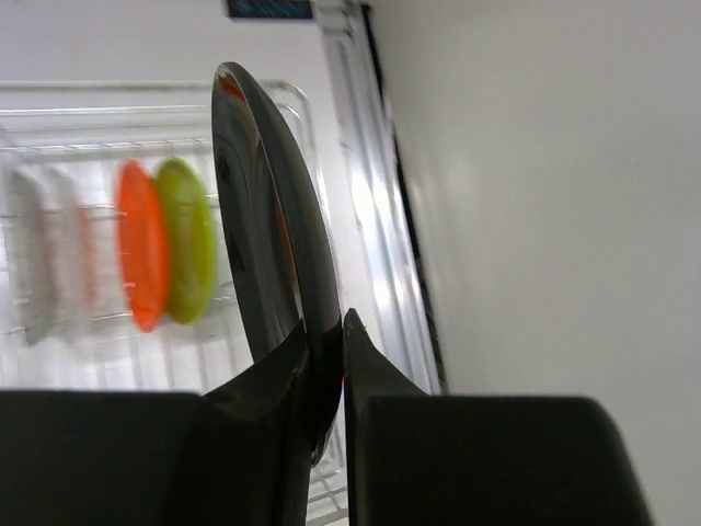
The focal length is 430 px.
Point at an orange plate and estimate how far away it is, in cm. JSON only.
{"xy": [142, 240], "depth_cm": 34.5}
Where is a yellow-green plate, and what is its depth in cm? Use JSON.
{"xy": [179, 186], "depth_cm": 36.7}
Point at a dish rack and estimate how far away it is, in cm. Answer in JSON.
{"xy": [81, 143], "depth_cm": 44.2}
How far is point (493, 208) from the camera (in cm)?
44.2
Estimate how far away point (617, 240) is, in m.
0.314
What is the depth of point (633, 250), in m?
0.304
